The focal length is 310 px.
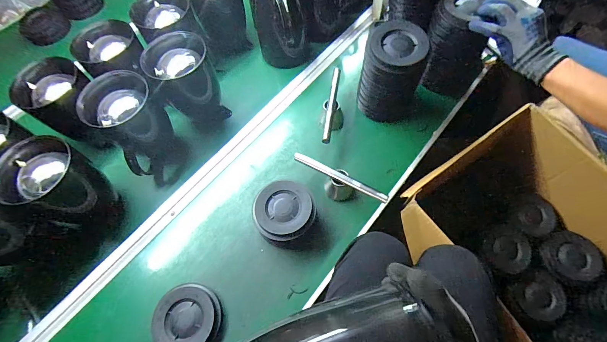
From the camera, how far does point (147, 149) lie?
0.65 meters

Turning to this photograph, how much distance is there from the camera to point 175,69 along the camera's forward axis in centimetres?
63.4

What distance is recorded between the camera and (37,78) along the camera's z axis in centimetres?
61.7

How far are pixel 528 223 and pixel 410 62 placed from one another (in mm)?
546

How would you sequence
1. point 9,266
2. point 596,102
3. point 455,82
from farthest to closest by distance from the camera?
point 455,82 → point 9,266 → point 596,102

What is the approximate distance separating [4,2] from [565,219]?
2104mm

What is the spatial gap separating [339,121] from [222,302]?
0.46 metres

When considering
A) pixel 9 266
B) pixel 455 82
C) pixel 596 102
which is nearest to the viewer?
pixel 596 102

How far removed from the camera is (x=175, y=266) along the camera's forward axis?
60.9 cm

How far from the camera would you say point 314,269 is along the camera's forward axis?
1.931 ft

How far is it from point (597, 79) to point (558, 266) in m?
0.46

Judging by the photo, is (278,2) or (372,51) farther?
(278,2)

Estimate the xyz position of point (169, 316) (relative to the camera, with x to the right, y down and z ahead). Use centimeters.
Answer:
(-24.1, 26.2, 54.8)

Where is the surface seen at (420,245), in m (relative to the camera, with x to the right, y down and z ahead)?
(0.247, 0.158, 0.646)

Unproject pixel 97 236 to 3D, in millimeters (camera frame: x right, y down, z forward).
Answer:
(-458, 146, 678)

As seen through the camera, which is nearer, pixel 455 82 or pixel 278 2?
pixel 278 2

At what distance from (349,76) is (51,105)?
694 mm

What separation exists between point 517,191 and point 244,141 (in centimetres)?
72.1

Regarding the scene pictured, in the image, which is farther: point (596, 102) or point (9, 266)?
point (9, 266)

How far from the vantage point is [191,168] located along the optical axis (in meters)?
0.76

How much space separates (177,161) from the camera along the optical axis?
72.5 centimetres

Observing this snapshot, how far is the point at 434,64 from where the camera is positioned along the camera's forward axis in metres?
0.73

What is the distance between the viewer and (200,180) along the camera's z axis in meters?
0.68
